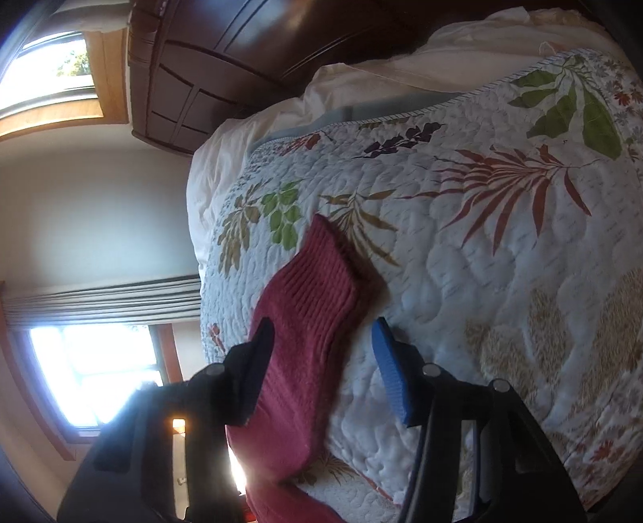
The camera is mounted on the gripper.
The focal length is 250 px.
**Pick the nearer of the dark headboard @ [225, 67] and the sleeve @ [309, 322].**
Going with the sleeve.

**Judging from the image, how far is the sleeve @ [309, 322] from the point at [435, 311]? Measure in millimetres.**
About 82 millimetres apart.

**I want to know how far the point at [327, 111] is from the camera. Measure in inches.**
Maybe 14.1 inches.

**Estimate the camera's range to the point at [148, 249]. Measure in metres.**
Roughly 1.565 metres from the viewpoint.

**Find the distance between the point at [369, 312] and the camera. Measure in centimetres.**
Estimated at 13.0 centimetres.

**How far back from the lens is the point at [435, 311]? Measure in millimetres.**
About 100 millimetres.

